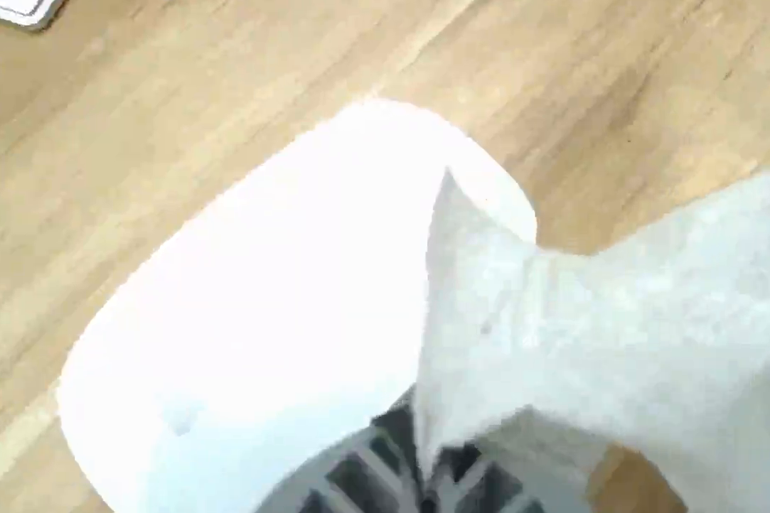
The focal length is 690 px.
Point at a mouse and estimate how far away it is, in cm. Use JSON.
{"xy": [271, 319], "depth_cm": 14.4}
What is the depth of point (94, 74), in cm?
17.6
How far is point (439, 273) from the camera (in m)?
0.140
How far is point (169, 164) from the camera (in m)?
0.168
